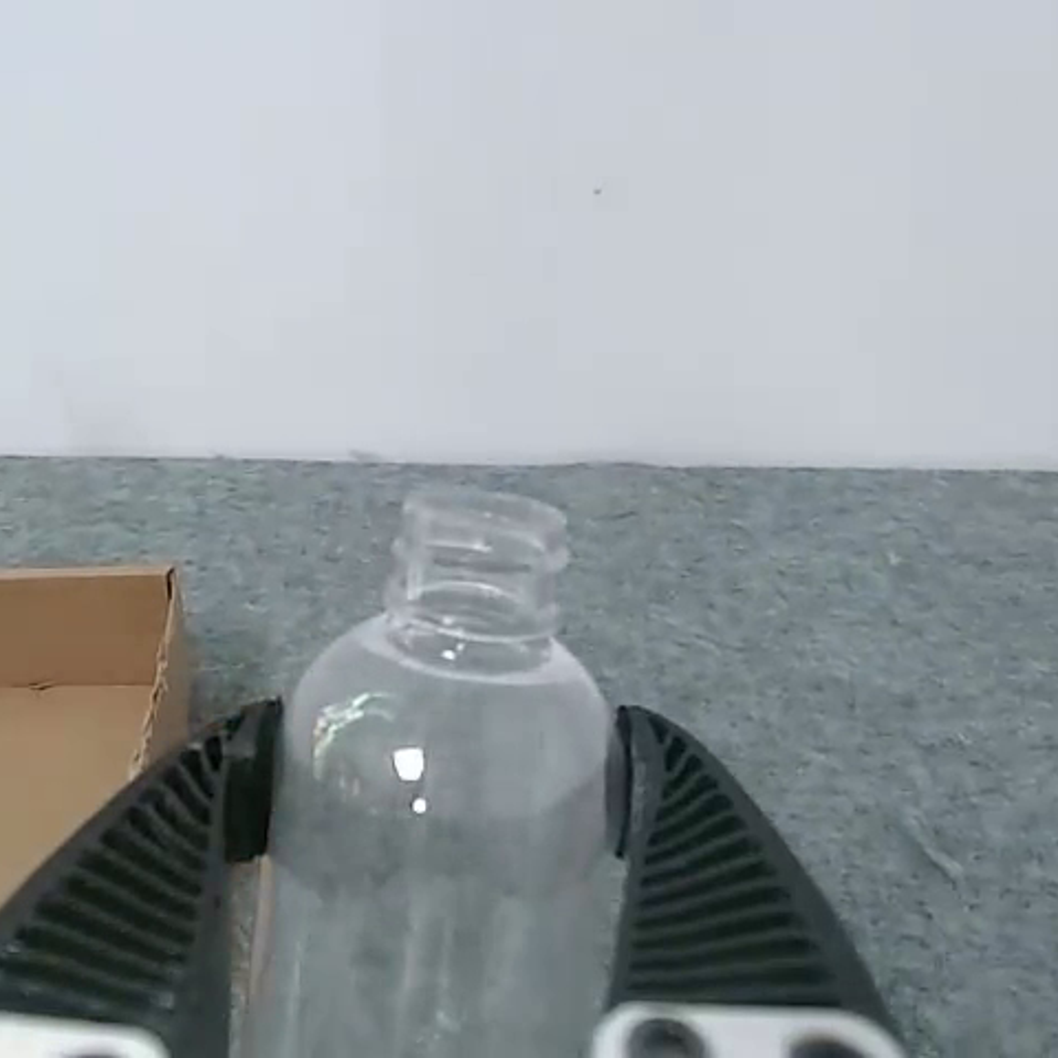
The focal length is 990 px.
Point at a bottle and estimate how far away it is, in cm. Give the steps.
Pixel: (439, 904)
Opposite edges: (277, 764), (606, 799)
Size in pixels = sqrt((606 - 277)**2 + (799 - 764)**2) = 331 px
True size ~ 4.0 cm
Distance = focal length * true size / size in pixels = 990 * 4.0 / 331 = 12.0 cm
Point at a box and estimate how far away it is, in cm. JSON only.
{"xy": [27, 693], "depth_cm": 35.7}
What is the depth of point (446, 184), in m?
0.408
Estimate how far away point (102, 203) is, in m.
0.415
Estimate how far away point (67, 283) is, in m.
0.437
